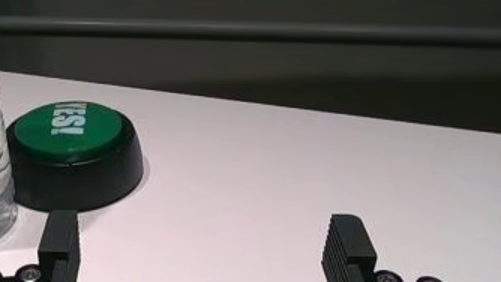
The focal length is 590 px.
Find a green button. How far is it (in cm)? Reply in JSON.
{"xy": [62, 131], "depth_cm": 35.1}
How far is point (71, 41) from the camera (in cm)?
99.9
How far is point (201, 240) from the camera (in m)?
0.320
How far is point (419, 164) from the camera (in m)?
0.387
